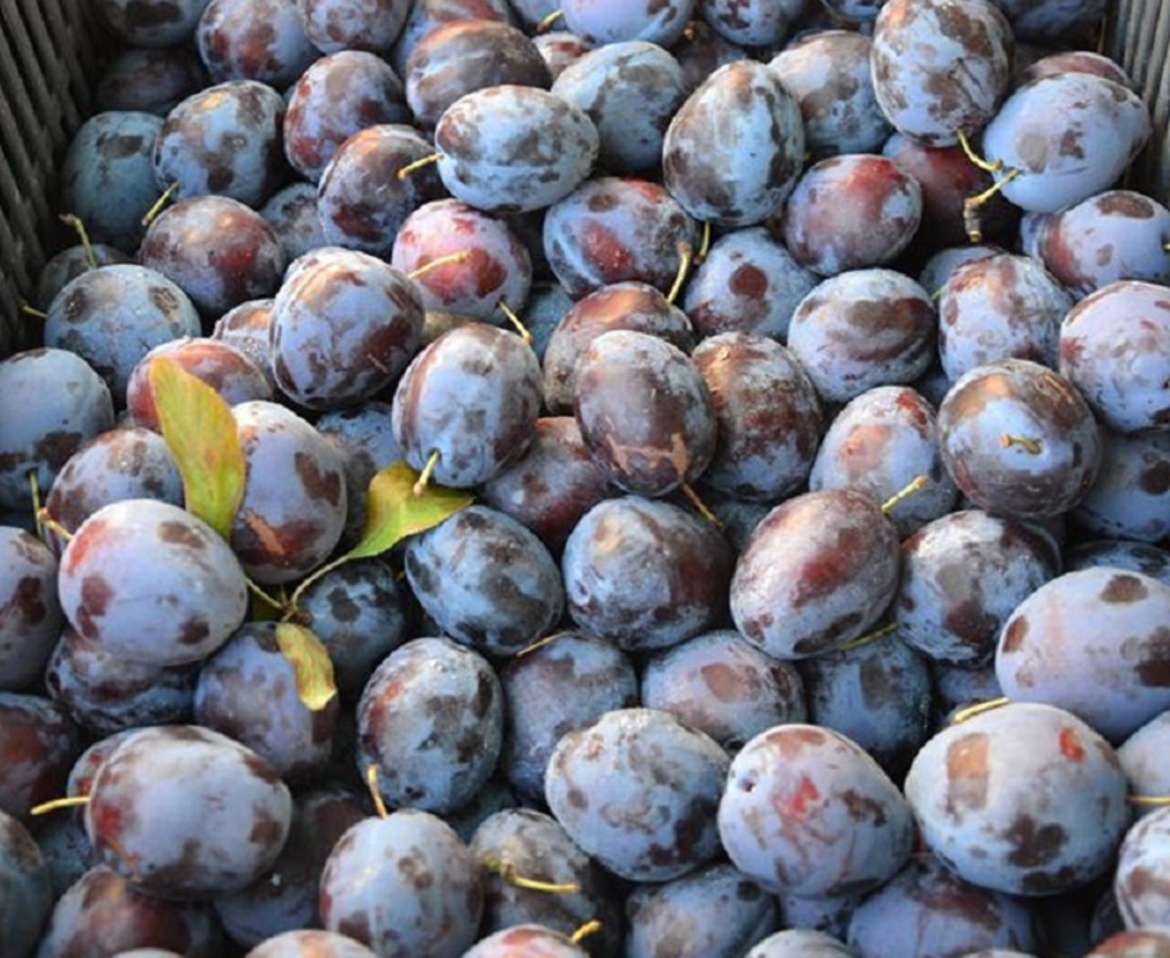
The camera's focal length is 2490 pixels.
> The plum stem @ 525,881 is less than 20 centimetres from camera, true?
No.
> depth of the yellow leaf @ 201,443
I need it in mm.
534 millimetres.
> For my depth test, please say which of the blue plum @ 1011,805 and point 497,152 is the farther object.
Point 497,152.
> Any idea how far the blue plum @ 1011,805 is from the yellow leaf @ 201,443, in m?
0.186 metres.
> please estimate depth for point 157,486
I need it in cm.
54.8 centimetres.
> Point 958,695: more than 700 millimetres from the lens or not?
No.
